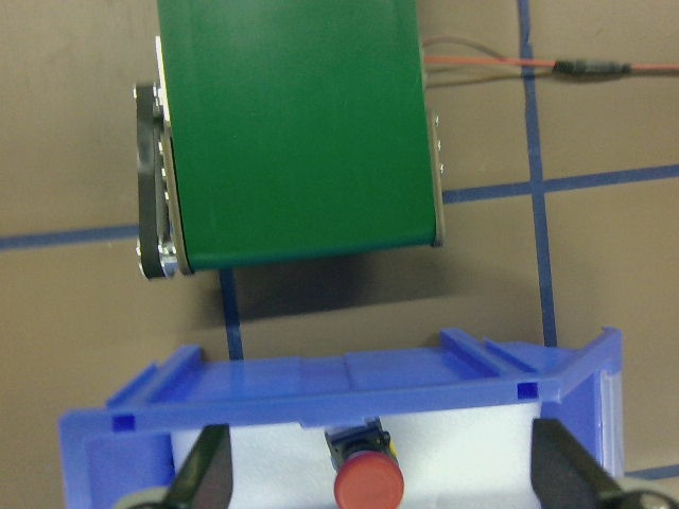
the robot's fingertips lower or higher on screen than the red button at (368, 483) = Higher.
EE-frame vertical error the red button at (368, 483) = Down 84 mm.
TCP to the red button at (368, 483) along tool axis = 109 mm.
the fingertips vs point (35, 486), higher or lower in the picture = Higher.
